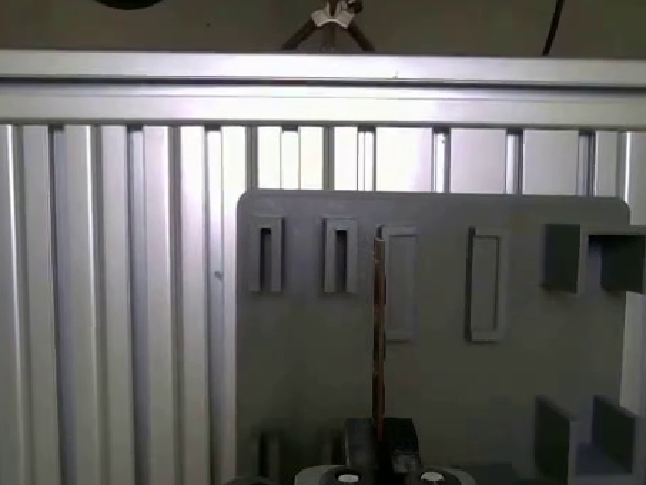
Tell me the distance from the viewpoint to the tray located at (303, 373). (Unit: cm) 29.0 cm
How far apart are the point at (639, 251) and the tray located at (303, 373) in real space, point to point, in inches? 6.8 in
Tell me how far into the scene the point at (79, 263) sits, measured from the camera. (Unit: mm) 291 mm
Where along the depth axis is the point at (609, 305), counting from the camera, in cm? 29.6 cm
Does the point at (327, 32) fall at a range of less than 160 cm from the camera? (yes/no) yes
